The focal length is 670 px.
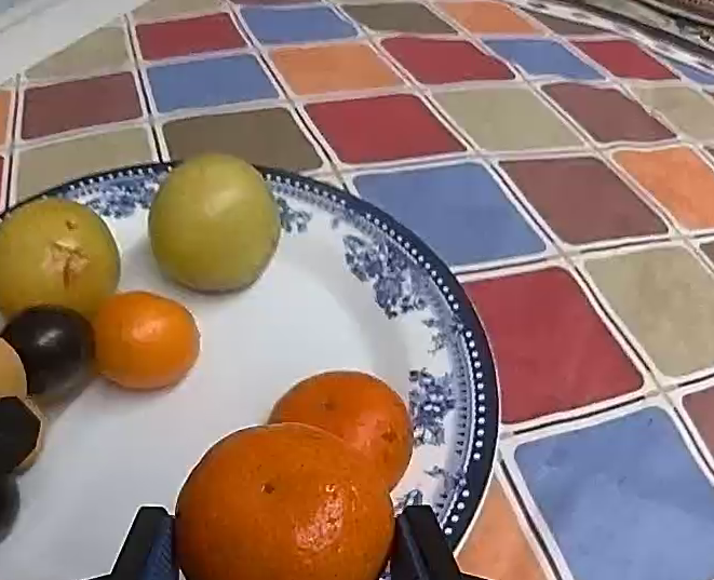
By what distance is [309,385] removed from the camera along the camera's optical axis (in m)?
0.177

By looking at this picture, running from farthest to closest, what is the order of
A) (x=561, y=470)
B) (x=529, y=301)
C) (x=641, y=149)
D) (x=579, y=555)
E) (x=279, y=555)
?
1. (x=641, y=149)
2. (x=529, y=301)
3. (x=561, y=470)
4. (x=579, y=555)
5. (x=279, y=555)

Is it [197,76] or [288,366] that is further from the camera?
[197,76]

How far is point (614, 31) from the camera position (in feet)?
1.617

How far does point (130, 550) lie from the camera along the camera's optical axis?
0.321 ft

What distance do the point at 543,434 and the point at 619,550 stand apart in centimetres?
4.6

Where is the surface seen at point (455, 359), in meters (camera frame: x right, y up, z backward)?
(0.032, -0.022, -0.213)

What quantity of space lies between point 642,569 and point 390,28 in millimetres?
376

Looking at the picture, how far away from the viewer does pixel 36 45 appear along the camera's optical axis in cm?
40.2

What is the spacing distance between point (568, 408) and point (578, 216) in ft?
0.370

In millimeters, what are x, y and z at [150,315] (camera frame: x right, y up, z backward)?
(-62, -7, -193)

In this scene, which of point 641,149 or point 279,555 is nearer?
point 279,555

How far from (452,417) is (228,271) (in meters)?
0.090

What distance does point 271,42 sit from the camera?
40.9 cm

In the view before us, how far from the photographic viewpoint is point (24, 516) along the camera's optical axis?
16.8cm

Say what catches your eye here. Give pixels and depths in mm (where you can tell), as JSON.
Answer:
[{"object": "smaller orange", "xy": [348, 419]}, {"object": "blue-patterned plate", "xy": [475, 360], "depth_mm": 211}]

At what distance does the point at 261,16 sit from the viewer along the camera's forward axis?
1.453 ft

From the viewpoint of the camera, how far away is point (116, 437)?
191 mm
